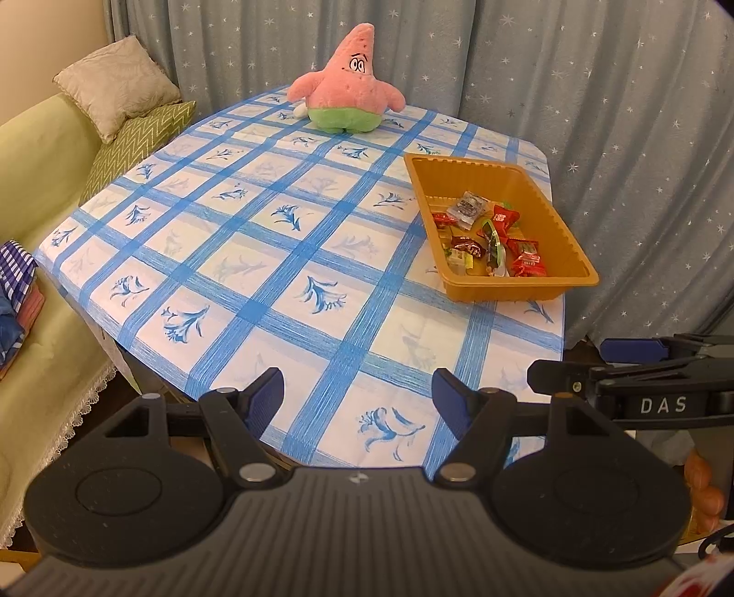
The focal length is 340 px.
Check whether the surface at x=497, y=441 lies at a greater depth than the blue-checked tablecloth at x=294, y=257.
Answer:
No.
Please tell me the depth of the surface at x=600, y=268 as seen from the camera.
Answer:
96.6cm.
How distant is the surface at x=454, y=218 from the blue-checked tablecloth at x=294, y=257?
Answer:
22.9cm.
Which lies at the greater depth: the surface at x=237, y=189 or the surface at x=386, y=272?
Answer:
The surface at x=237, y=189.
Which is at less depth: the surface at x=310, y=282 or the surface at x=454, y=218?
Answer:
The surface at x=310, y=282.
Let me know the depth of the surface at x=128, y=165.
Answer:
91.1cm.
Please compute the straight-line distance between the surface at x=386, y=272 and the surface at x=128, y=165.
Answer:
102.9cm.
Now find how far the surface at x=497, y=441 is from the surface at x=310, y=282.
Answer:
34.5cm.
